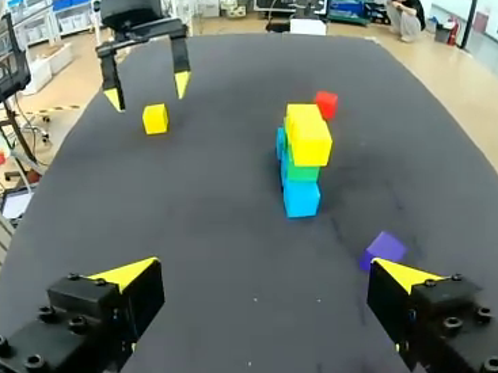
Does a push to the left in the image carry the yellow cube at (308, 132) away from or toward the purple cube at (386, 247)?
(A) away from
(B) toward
A
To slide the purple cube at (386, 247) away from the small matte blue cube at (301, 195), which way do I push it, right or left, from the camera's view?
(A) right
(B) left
A
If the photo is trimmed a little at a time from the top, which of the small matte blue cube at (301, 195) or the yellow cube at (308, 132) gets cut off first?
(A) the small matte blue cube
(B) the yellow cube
B
